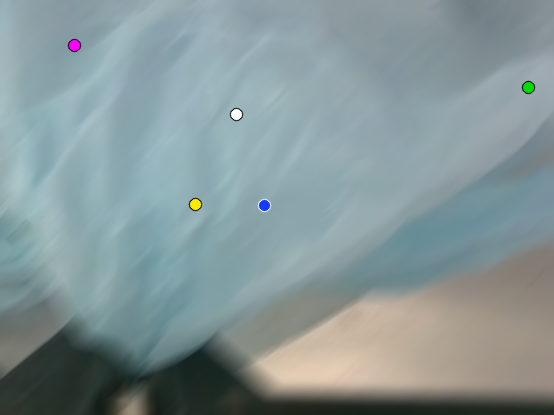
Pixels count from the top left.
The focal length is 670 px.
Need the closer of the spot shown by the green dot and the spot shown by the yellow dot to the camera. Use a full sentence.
When the spot shown by the green dot and the spot shown by the yellow dot are compared by distance to the camera, the closer is the spot shown by the yellow dot.
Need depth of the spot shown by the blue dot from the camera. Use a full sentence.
In camera coordinates, the spot shown by the blue dot has a depth of 10.8cm.
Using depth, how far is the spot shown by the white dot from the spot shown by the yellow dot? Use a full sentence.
The direct distance between the spot shown by the white dot and the spot shown by the yellow dot works out to 1.7cm.
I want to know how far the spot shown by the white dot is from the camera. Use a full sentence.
The spot shown by the white dot sits 11.1cm from the camera.
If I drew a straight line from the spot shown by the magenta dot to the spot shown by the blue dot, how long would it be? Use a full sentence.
distance from the spot shown by the magenta dot to the spot shown by the blue dot is roughly 4.7cm
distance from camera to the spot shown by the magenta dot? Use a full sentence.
Looking through the camera, the spot shown by the magenta dot is about 11.8cm away.
